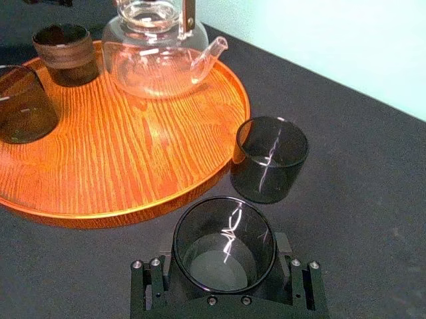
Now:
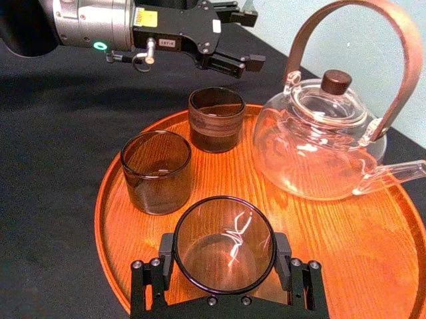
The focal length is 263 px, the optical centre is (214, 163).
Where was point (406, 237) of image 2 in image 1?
[238, 105]
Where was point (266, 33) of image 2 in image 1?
out of view
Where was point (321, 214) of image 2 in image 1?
[175, 106]
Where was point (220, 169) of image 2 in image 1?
[85, 96]
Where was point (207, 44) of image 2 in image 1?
out of view
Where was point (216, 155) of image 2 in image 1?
[80, 87]
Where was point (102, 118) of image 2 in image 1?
out of view
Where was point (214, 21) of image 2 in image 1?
out of view
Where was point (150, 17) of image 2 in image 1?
out of view
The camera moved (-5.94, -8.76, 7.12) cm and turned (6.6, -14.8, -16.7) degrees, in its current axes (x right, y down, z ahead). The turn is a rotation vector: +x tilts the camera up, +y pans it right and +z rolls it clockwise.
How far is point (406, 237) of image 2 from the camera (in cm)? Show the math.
Match in image 1: (238, 105)
Lens distortion: small
With the camera's turn undone = (238, 105) rotated by (-6.6, 14.8, 16.7) degrees = (320, 153)
Disparity in x = 320 − 406 = -86 px
Pixels from centre = 320 − 214 = 106 px
Depth = (focal length × move right − pixels from centre × move ahead) / disparity = (263 × (-5.94) − 106 × 7.12) / (-86) = (-1562.22 − 754.72) / (-86) = -2316.94 / (-86) = 26.9 cm
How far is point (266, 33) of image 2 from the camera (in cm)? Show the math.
Match in image 1: out of view, so can't triangulate
Estimated depth ≈ 66.1 cm
